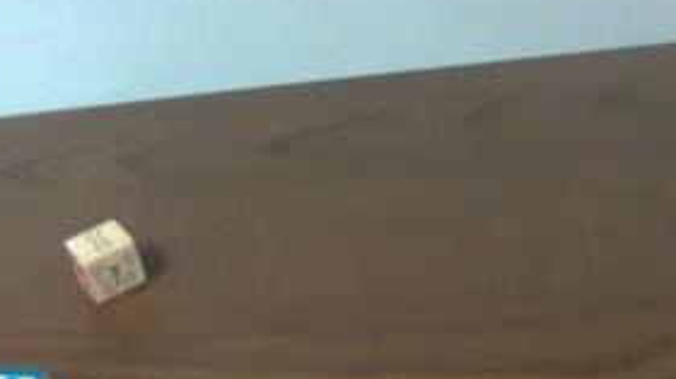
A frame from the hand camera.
### Can you tell how far the point at (334, 237) is from the camera? Answer in mm. A rough figure will do. Say it as you would aloud.
Four hundred forty millimetres

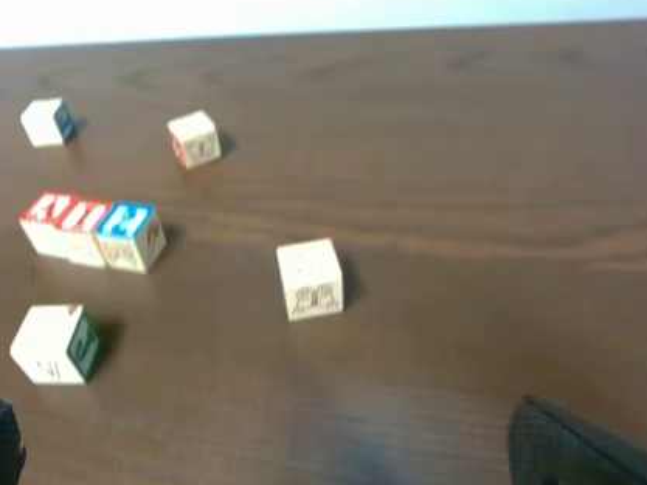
### Can you tell how far the point at (182, 174) is from the camera? Answer in mm. A rough figure will do. Say it as you would aloud.
Three hundred eighty-three millimetres

